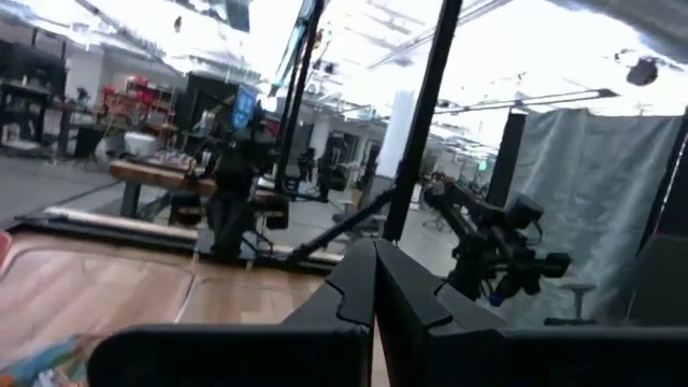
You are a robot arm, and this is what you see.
<question>Estimate how far from the lens the point at 393,240 is. Tell me briefly.</question>
<answer>The distance between the lens and the point at 393,240 is 0.87 m.</answer>
<question>Let me check the distance from the point at 527,129 to the point at 347,46. Tell me briefly.</question>
<answer>The 3D distance between the point at 527,129 and the point at 347,46 comes to 2.79 m.</answer>
<question>The point at 527,129 is how far from the camera? Tell me briefly.</question>
<answer>The range from the camera to the point at 527,129 is 2.99 m.</answer>
<question>does the point at 51,48 sit closer to the lens than the point at 461,305 does</question>
<answer>no</answer>
<question>What's the camera's distance to the point at 347,46? Tell me briefly.</question>
<answer>The camera sees the point at 347,46 at a depth of 4.78 m.</answer>
<question>In this photo, does the point at 477,76 lie less than 10 m from the point the shot was taken from?</question>
<answer>yes</answer>
